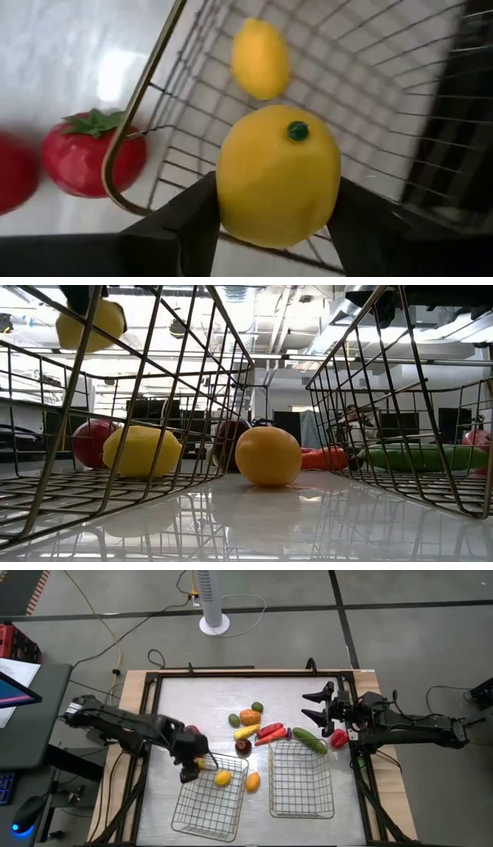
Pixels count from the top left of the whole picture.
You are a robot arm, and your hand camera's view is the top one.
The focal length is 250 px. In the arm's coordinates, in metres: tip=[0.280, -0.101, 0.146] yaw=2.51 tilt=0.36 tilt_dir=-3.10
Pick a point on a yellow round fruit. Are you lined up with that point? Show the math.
Yellow round fruit: pixel (277, 176)
Where the gripper would land: (272, 184)
Gap right in the picture: about -0.010 m
Gap up in the picture: about 0.012 m
Picture right, in the arm's axes = (cos(yaw), sin(yaw)) = (cos(2.51), sin(2.51)) = (-0.807, 0.590)
Picture up, in the arm's axes = (-sin(yaw), cos(yaw)) = (-0.590, -0.807)
Move = gap right * picture right + gap up * picture up = -0.010 * (-0.807, 0.590) + 0.012 * (-0.590, -0.807) = (0.001, -0.016) m
Goal = tip + move = (0.280, -0.101) + (0.001, -0.016) = (0.281, -0.117) m
Distance to move = sqrt(0.001^2 + (-0.016)^2) = 0.016 m
Lined up (within 0.02 m)? 0.016 < 0.02, so yes
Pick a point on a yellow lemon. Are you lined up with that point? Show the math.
Yellow lemon: pixel (260, 58)
Where the gripper would land: (272, 184)
Gap right in the picture: about 0.026 m (as if seen from straight overhead; perspective puts the point's pixel left of the landing spot)
Gap up in the picture: about 0.072 m
Picture right, in the arm's axes = (cos(yaw), sin(yaw)) = (cos(2.51), sin(2.51)) = (-0.807, 0.590)
Picture up, in the arm's axes = (-sin(yaw), cos(yaw)) = (-0.590, -0.807)
Move = gap right * picture right + gap up * picture up = 0.026 * (-0.807, 0.590) + 0.072 * (-0.590, -0.807) = (-0.063, -0.043) m
Goal = tip + move = (0.280, -0.101) + (-0.063, -0.043) = (0.217, -0.144) m
Distance to move = sqrt((-0.063)^2 + (-0.043)^2) = 0.076 m
Lined up (within 0.02 m)? 0.076 >= 0.02, so no
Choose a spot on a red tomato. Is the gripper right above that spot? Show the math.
Red tomato: pixel (93, 152)
Where the gripper would land: (272, 184)
Gap right in the picture: about -0.095 m
Gap up in the picture: about 0.004 m
Picture right, in the arm's axes = (cos(yaw), sin(yaw)) = (cos(2.51), sin(2.51)) = (-0.807, 0.590)
Picture up, in the arm's axes = (-sin(yaw), cos(yaw)) = (-0.590, -0.807)
Move = gap right * picture right + gap up * picture up = -0.095 * (-0.807, 0.590) + 0.004 * (-0.590, -0.807) = (0.074, -0.059) m
Goal = tip + move = (0.280, -0.101) + (0.074, -0.059) = (0.354, -0.160) m
Distance to move = sqrt(0.074^2 + (-0.059)^2) = 0.095 m
Lined up (within 0.02 m)? 0.095 >= 0.02, so no
